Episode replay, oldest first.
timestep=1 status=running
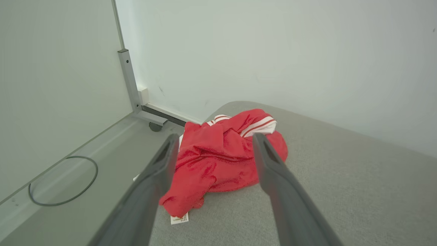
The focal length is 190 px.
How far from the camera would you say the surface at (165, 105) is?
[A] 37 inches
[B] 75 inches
[A] 37 inches
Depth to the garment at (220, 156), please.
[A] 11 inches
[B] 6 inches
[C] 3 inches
[A] 11 inches
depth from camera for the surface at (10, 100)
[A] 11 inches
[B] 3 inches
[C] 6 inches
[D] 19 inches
[D] 19 inches
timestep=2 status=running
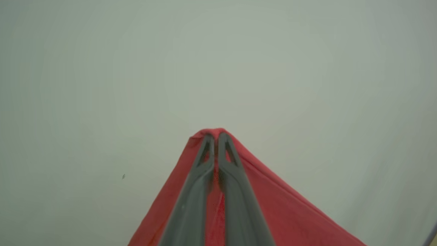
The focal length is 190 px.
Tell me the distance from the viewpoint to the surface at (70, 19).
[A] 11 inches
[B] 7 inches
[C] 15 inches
[A] 11 inches
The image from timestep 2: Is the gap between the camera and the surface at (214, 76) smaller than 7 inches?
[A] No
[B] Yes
[A] No
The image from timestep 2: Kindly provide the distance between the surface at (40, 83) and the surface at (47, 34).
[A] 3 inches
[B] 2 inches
[A] 3 inches
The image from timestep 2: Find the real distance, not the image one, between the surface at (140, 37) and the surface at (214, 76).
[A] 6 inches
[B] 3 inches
[A] 6 inches
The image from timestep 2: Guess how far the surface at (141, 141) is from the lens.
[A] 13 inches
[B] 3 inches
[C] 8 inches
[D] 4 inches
[A] 13 inches
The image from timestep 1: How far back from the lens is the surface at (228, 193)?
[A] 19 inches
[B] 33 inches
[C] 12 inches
[C] 12 inches
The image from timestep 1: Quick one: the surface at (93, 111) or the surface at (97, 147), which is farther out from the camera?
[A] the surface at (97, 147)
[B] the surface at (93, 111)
[A] the surface at (97, 147)
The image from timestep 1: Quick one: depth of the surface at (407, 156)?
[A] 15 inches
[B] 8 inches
[A] 15 inches
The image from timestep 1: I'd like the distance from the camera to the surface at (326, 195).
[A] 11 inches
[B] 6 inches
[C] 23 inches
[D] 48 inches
[A] 11 inches
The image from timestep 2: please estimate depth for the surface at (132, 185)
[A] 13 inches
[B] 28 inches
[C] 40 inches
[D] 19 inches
[A] 13 inches
